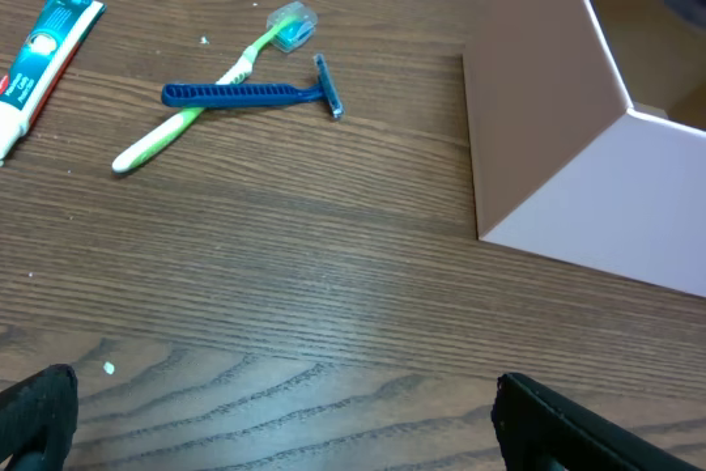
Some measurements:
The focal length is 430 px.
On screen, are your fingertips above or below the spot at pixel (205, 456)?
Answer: above
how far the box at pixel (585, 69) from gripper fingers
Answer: 19.9 cm
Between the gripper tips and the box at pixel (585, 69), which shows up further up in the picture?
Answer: the box at pixel (585, 69)
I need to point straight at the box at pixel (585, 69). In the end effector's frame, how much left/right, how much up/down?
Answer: 13.5 cm right, 5.6 cm up
